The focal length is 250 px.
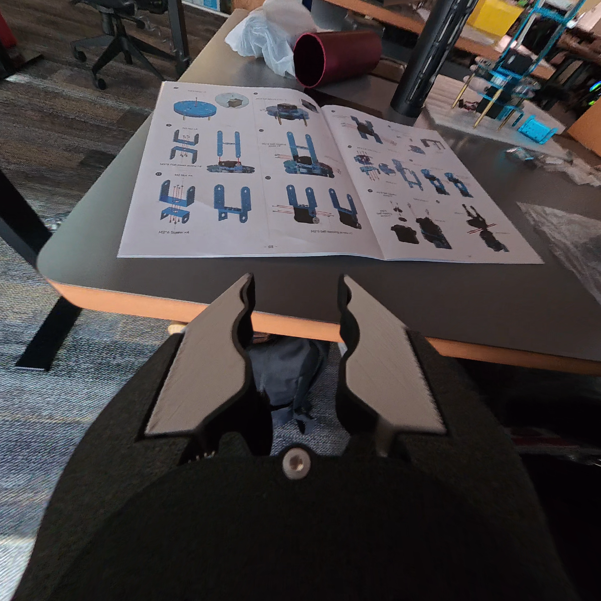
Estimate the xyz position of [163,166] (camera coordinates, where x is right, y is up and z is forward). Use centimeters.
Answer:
(-12.4, 12.1, 22.8)

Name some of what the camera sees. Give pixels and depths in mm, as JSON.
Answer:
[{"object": "open instruction booklet", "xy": [292, 182], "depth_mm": 248}, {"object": "red tube", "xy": [338, 55], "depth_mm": 384}]

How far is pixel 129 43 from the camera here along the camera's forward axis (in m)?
1.592

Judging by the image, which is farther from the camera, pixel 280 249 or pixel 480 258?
pixel 480 258

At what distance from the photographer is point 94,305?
17.5 centimetres

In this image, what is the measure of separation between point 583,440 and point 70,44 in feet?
10.321

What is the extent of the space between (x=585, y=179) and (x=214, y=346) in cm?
70.6

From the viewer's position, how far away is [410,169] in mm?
332

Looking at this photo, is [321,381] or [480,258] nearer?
[480,258]

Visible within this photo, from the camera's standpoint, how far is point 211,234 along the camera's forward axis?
0.650ft

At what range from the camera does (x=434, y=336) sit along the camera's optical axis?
0.199 m

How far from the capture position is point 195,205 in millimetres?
210

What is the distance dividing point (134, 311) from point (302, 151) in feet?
0.755

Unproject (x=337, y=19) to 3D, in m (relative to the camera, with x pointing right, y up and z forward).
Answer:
(0.147, 1.127, 1.011)

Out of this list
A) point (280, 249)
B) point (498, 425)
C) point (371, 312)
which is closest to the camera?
point (498, 425)

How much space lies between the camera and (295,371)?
0.518m

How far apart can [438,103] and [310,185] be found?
0.446m

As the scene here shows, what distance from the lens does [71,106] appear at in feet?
4.701
